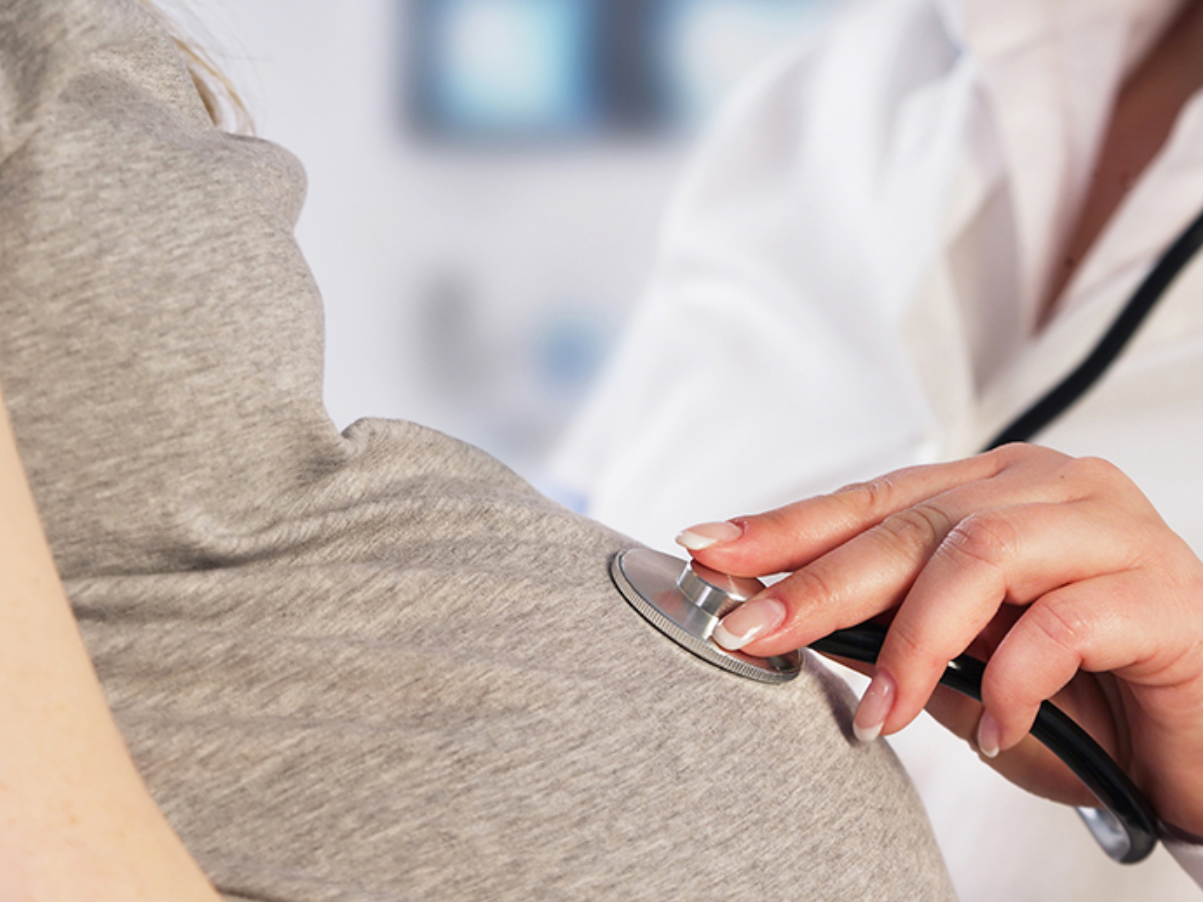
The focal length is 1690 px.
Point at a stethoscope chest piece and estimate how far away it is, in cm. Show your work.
Location: (696, 609)
Endpoints: (616, 555), (795, 676)
Span in the image = √((795 − 616)² + (676 − 555)²) = 216 px
Actual span ≈ 4.5 cm
Depth = focal length × actual span / span in the image = 1690 × 4.5 / 216 = 35.2 cm
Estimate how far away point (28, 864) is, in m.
0.250
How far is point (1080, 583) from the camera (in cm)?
36.2
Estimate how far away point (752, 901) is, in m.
0.324
